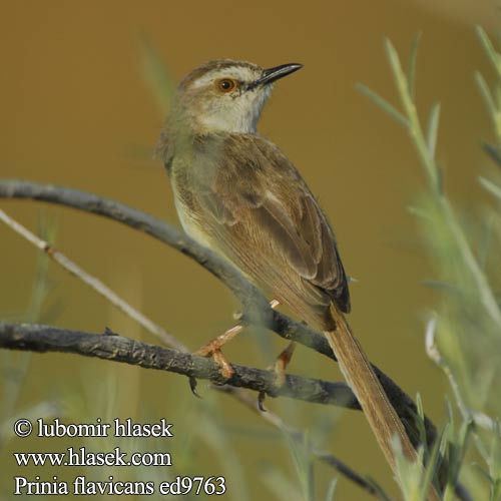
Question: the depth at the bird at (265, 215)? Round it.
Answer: 31 centimetres

